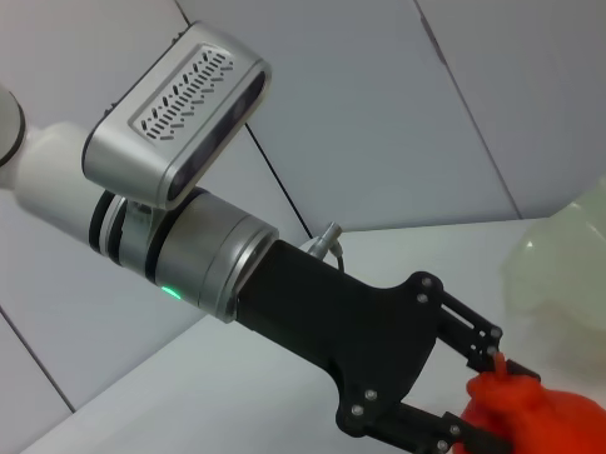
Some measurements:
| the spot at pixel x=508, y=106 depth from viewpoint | 68.0 centimetres. |
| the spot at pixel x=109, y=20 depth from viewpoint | 93.4 centimetres. |
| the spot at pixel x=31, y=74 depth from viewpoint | 88.3 centimetres. |
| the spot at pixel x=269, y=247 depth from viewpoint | 38.1 centimetres. |
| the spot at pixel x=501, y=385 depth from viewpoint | 36.7 centimetres. |
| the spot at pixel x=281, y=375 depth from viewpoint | 68.4 centimetres. |
